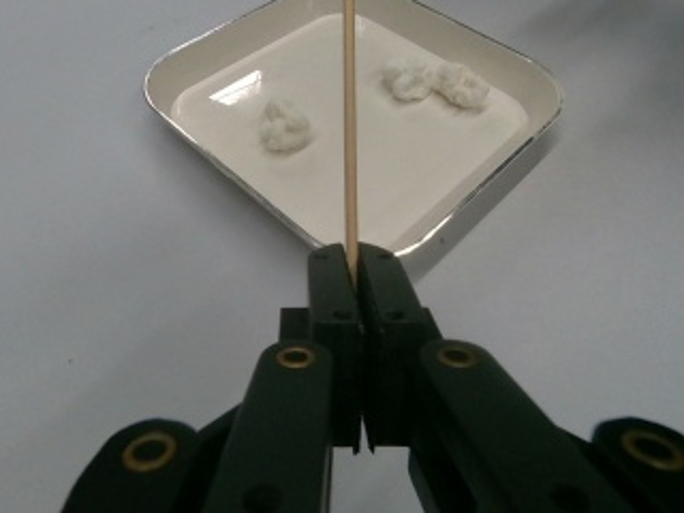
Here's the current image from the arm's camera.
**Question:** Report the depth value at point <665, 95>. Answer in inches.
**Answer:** It's roughly 9.9 in from the lens.

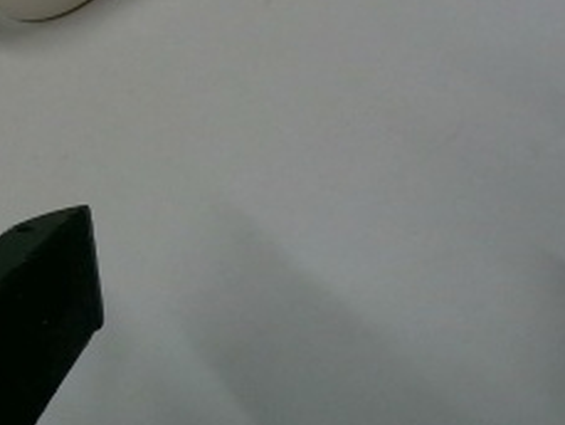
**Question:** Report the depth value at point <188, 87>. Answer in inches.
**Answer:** It's roughly 6.0 in from the lens.

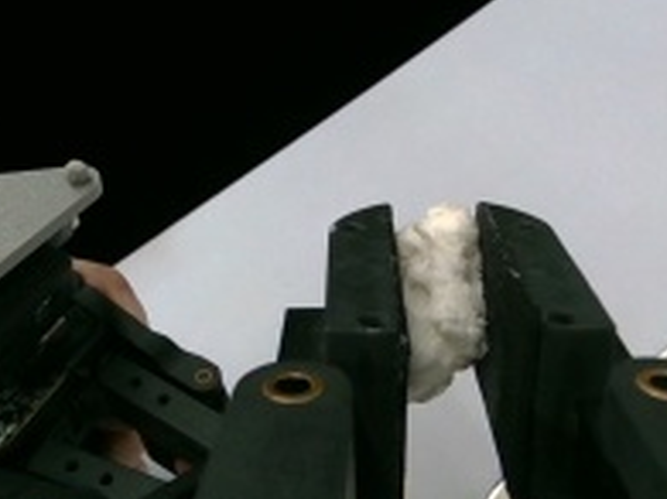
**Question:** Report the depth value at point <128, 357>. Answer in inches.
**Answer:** It's roughly 8.7 in from the lens.

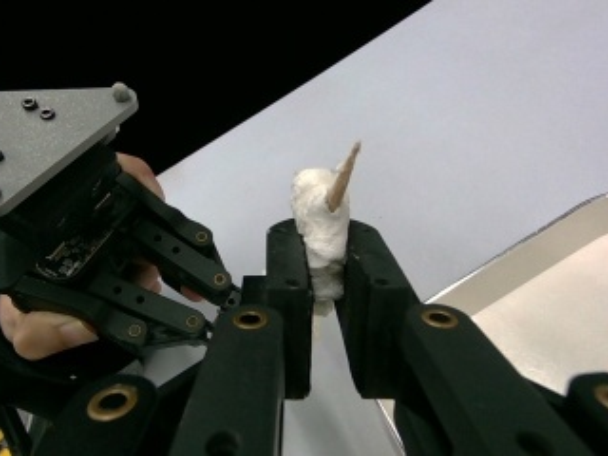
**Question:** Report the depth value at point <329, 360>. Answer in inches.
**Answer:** It's roughly 8.3 in from the lens.

